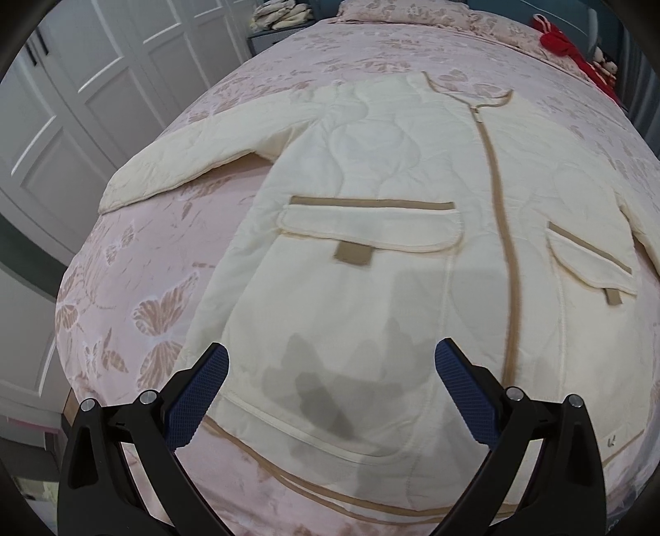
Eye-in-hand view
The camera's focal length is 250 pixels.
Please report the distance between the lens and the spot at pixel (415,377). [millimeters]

That's 153 mm.

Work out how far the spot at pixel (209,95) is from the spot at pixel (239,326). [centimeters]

About 63.0 cm.

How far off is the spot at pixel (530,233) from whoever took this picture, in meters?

About 0.191 m.

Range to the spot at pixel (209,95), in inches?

Close to 19.3 in.

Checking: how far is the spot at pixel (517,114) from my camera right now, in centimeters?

28.1 cm.

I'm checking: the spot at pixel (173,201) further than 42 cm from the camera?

no

